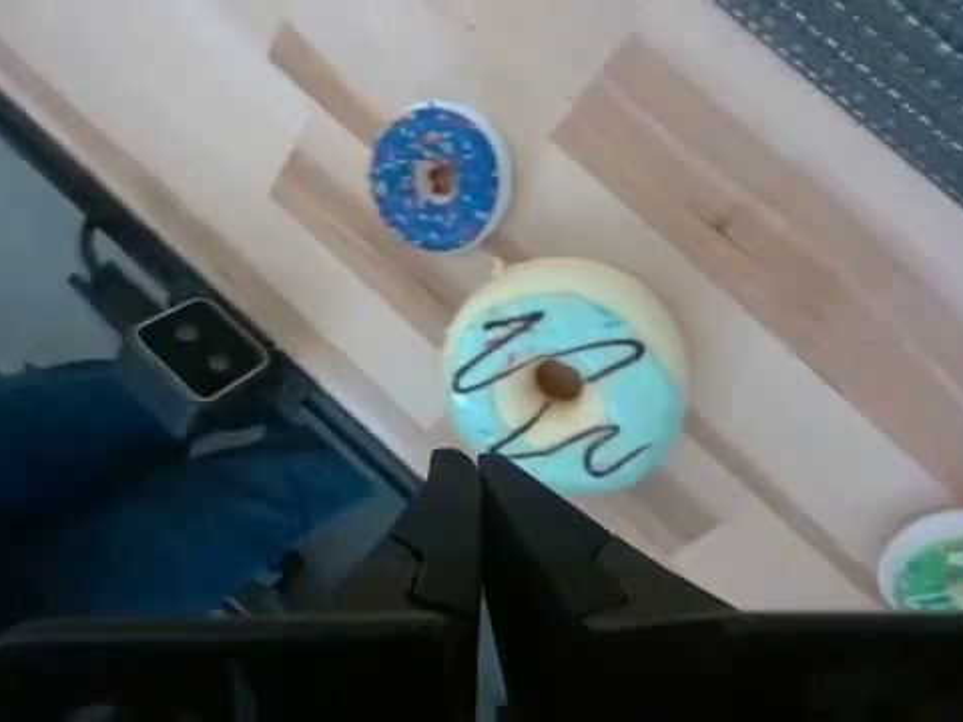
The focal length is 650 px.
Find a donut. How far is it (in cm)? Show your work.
Position in the image: (564, 359)
Edges: (444, 377), (685, 377)
Size in the image = 685 − 444 = 241 px
True size ≈ 7.6 cm
Depth = focal length × true size ÷ size in the image = 650 × 7.6 ÷ 241 = 20.5 cm
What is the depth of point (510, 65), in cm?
20.2
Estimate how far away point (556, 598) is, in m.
0.06
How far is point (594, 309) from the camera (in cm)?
19.3
